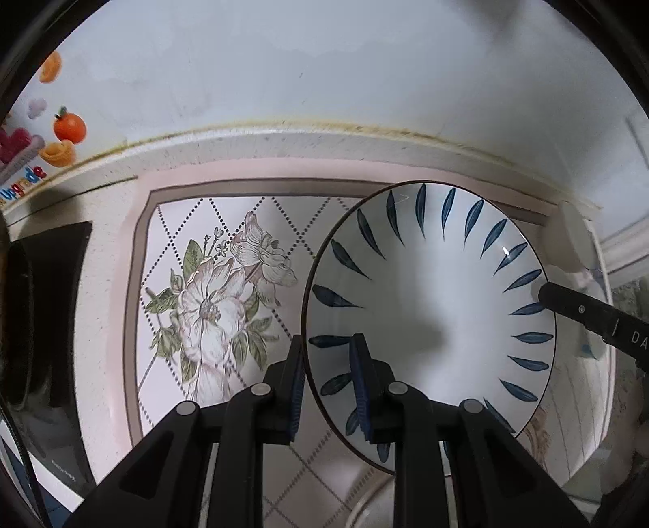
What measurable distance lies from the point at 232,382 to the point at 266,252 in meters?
0.12

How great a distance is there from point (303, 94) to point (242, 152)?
0.10m

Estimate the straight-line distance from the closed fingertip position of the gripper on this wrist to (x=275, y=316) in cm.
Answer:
9.2

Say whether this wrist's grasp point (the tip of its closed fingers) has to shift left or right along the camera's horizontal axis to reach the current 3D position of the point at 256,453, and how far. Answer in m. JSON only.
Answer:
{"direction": "left", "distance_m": 0.018}

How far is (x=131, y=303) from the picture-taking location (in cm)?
19.8

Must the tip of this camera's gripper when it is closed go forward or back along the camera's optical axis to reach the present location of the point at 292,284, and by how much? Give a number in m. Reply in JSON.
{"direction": "forward", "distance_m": 0.092}

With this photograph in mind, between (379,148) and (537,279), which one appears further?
(379,148)

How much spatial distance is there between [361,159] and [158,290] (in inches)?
10.37

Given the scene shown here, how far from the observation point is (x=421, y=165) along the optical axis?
0.27 metres

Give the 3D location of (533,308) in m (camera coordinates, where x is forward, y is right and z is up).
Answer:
(0.130, 0.150, -0.023)

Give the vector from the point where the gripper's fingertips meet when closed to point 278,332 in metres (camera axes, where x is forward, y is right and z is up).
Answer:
(0.079, -0.040, -0.014)

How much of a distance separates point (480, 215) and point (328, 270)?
114mm

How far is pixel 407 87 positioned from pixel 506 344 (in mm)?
240

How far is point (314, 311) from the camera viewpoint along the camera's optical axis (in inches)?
4.43

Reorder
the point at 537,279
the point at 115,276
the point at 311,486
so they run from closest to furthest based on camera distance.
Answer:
the point at 537,279 → the point at 311,486 → the point at 115,276

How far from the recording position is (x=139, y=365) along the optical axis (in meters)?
0.18

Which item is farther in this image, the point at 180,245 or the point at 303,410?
the point at 180,245

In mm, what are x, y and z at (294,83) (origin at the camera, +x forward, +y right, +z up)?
(176, -28, 178)

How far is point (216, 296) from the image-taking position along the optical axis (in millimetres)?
211

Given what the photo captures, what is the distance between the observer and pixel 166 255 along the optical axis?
0.21 metres

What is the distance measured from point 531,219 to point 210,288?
461 millimetres

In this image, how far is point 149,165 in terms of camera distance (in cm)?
22.6

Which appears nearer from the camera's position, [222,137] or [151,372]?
[151,372]

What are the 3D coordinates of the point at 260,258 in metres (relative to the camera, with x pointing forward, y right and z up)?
(0.225, -0.060, 0.017)

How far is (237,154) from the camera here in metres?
0.24

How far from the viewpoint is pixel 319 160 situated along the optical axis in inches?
10.28

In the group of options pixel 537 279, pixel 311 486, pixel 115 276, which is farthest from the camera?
pixel 115 276
